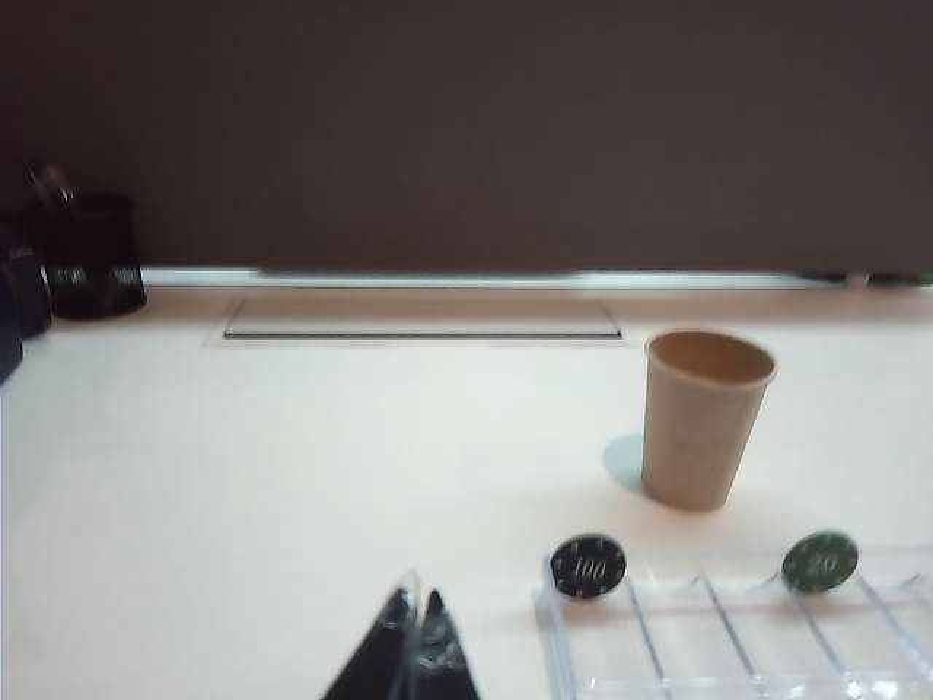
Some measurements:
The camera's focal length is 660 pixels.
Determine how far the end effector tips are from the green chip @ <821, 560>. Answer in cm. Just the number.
30.8

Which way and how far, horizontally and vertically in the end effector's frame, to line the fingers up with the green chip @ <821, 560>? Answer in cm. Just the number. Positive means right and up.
[18.0, -17.5]

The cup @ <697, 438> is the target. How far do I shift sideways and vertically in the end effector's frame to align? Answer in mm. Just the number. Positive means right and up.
[130, -144]

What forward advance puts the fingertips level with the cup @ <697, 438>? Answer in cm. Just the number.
24.0

